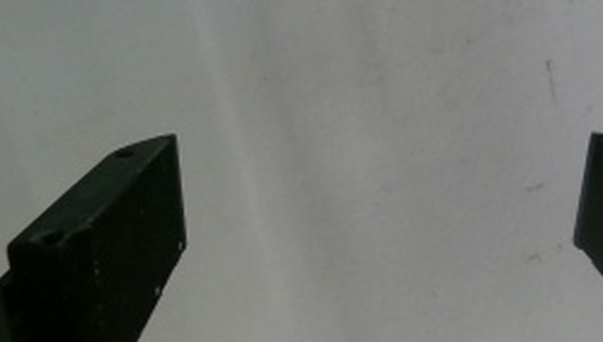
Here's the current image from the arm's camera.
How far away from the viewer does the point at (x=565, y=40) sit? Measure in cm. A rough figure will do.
17
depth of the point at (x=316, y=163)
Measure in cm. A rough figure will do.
18
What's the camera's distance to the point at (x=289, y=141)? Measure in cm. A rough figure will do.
18
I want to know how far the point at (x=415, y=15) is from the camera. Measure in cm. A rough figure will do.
17
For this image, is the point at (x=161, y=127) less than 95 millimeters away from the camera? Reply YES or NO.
NO
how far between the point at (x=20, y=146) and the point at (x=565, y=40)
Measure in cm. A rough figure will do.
19
